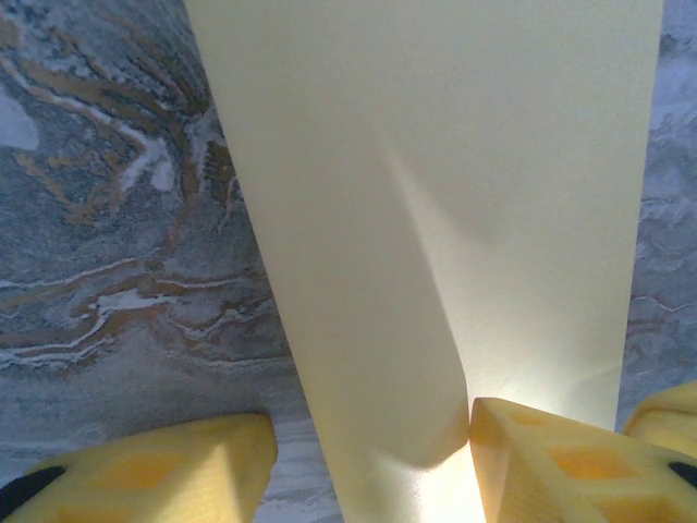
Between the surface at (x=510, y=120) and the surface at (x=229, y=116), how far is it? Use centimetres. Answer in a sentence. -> It comes to 5.1 centimeters.
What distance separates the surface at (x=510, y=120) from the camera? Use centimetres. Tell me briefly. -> About 8.0 centimeters.
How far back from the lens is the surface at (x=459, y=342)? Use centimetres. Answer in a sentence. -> I'd say 9.5 centimeters.
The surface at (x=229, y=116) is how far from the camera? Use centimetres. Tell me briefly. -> About 6.5 centimeters.
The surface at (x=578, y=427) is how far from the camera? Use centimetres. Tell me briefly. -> Maybe 7.4 centimeters.
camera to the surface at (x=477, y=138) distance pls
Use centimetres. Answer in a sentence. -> It's about 7.9 centimeters away.
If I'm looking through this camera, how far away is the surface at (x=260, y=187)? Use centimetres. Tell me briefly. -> Maybe 7.0 centimeters.
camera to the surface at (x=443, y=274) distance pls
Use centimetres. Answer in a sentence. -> Its depth is about 8.7 centimeters.
